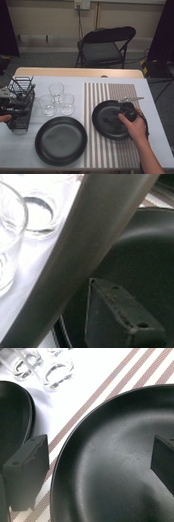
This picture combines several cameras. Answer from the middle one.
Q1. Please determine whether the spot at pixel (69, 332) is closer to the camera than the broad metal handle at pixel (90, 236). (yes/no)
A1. no

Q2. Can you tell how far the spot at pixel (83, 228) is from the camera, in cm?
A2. about 7.0 cm

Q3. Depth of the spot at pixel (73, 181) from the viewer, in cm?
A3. about 26.0 cm

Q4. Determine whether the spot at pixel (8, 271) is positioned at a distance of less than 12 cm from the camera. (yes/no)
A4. no

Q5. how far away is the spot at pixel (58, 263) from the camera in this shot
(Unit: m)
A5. about 0.073 m

